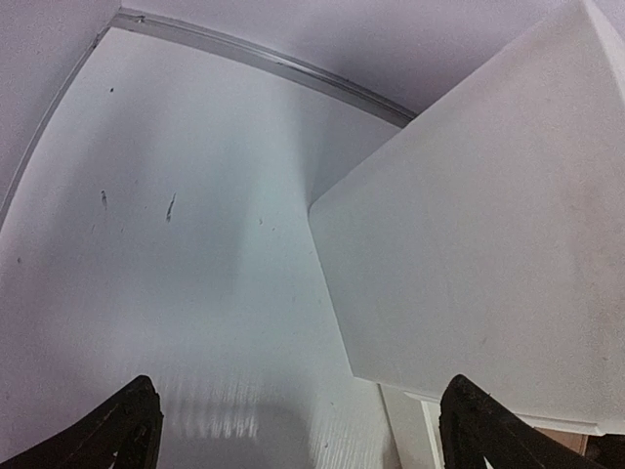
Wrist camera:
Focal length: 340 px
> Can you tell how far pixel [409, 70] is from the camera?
37.5 cm
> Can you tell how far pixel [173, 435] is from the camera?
22.6 cm
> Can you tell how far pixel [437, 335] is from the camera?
18.4 cm
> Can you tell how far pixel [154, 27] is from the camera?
32.3 cm
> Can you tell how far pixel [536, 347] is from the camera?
12.1 cm
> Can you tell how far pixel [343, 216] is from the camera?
26.2 cm
